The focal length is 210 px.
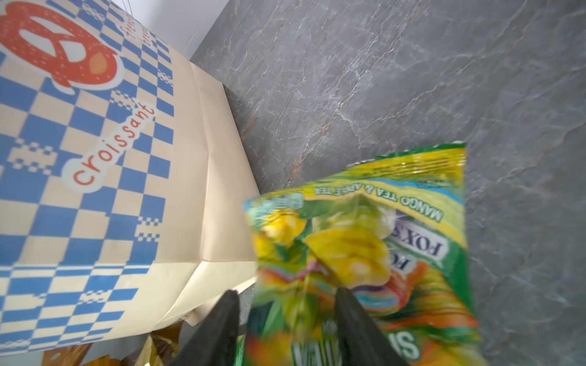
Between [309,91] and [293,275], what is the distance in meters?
0.168

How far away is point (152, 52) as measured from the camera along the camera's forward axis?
18.7cm

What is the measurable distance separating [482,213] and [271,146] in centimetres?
17.8

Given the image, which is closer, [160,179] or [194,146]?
[160,179]

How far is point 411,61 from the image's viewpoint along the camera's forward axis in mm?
157

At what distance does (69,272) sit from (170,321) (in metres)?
0.110

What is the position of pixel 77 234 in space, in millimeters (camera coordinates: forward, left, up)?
(94, 96, -23)

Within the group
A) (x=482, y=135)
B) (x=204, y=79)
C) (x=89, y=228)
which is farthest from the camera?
(x=204, y=79)

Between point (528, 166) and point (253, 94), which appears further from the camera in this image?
point (253, 94)

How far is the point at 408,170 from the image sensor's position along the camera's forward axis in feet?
0.392

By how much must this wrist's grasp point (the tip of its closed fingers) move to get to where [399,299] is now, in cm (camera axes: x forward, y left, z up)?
(0.2, -5.4, -0.2)

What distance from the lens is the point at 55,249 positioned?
0.290ft

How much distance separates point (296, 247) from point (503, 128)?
0.136m

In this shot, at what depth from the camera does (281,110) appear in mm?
230

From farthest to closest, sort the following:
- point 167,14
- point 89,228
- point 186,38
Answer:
point 186,38 > point 167,14 > point 89,228

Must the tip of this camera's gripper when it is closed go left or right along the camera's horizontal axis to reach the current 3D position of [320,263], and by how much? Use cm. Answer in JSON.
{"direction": "right", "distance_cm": 1.9}

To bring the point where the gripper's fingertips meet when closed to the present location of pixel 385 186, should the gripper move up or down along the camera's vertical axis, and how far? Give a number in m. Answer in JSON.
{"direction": "up", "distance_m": 0.048}

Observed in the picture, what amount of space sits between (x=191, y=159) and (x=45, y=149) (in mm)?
72

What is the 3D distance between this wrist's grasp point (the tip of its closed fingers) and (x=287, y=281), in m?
0.018

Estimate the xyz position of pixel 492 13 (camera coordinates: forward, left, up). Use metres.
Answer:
(0.134, -0.134, 0.103)

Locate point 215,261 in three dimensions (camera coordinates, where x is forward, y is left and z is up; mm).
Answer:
(138, 48, -50)

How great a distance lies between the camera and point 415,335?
0.089 m

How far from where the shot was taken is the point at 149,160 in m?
0.131

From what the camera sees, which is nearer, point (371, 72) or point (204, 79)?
point (371, 72)

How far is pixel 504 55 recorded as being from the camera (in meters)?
0.125

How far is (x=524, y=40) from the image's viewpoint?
0.121 meters

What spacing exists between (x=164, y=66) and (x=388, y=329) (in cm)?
24.7
